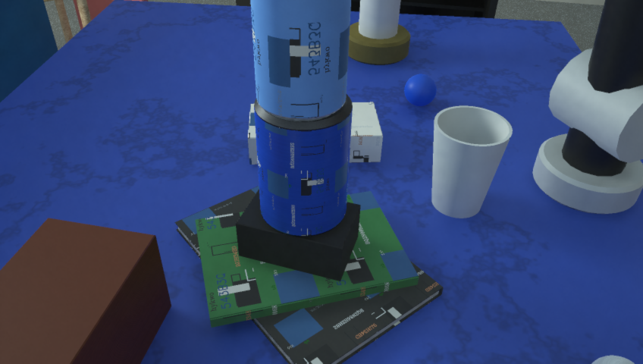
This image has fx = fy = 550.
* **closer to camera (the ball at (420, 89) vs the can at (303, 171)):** the can
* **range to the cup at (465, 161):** 51.4 cm
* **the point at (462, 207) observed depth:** 55.5 cm
